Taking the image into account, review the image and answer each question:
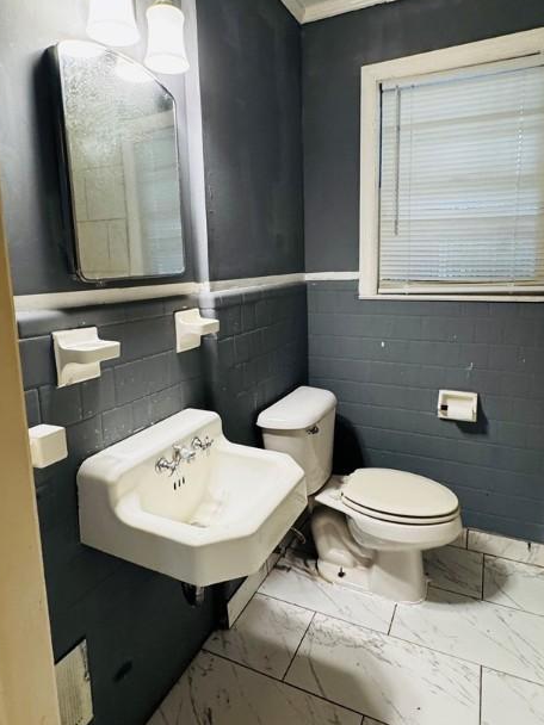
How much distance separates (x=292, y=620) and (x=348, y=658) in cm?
25

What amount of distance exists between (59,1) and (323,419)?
1639mm

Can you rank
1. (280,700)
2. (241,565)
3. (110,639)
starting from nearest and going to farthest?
(241,565) < (110,639) < (280,700)

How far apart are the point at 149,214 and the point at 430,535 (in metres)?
1.46

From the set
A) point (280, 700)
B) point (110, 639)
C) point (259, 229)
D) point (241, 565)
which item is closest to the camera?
point (241, 565)

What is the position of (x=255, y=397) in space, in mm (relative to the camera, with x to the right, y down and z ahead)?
(-66, 138, 1794)

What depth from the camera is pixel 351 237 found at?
2.08 meters

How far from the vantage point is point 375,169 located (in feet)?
6.47

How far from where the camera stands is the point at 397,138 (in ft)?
6.36

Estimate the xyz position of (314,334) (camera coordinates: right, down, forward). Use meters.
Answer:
(0.22, -0.15, 2.25)

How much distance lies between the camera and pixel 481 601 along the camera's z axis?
1837mm

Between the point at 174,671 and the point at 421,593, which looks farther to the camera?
the point at 421,593

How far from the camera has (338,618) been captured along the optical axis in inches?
69.5

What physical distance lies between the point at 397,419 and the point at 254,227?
3.78ft

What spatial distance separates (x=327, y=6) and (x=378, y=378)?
67.8 inches

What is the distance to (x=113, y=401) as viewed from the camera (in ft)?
3.77

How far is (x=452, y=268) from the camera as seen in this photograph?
198 centimetres

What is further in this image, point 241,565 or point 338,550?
point 338,550

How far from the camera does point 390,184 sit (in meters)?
1.99

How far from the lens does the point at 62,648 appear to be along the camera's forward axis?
1055 mm

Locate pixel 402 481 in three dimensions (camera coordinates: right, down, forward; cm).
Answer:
(55, 49, 188)

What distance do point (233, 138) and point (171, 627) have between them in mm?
1653

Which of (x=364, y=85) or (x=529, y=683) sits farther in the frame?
(x=364, y=85)
